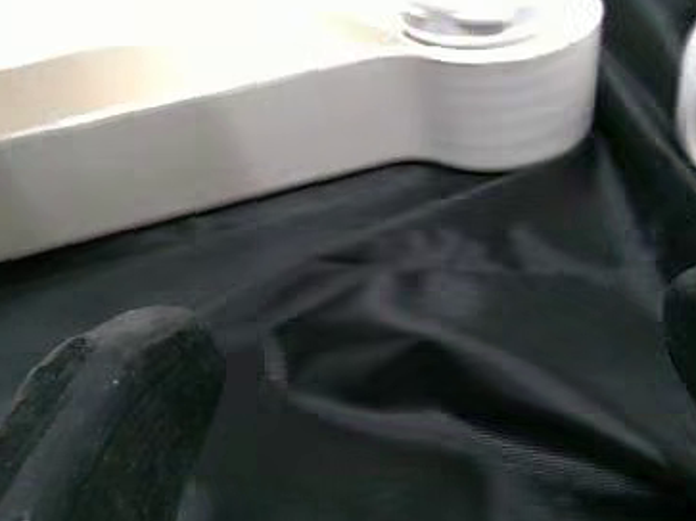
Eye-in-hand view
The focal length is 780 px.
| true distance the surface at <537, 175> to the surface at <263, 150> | 73 mm |
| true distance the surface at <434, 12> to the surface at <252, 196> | 70 mm |
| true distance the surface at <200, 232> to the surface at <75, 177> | 34 mm |
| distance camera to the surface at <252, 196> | 215 mm |
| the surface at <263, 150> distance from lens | 208 mm |
